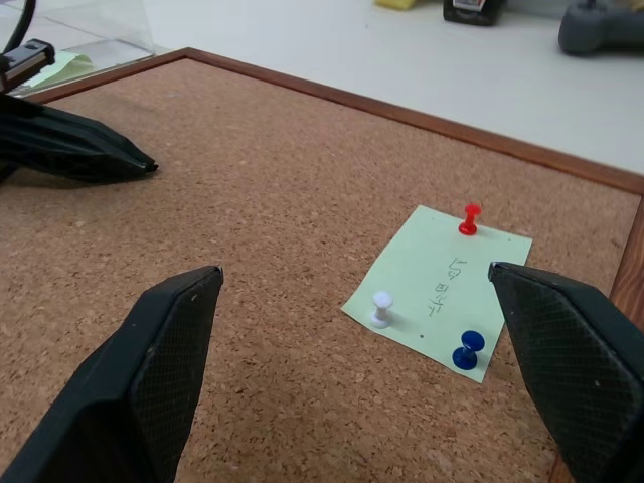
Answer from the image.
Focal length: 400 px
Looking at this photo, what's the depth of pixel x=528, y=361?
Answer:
The depth is 3.3 inches.
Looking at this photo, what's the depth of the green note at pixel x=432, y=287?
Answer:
The depth is 5.9 inches.
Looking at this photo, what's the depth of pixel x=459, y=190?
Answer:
The depth is 7.8 inches.
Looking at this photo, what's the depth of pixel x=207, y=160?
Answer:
The depth is 8.8 inches.
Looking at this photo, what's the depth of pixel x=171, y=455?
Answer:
The depth is 2.7 inches.
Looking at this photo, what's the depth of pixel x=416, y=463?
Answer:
The depth is 4.1 inches.
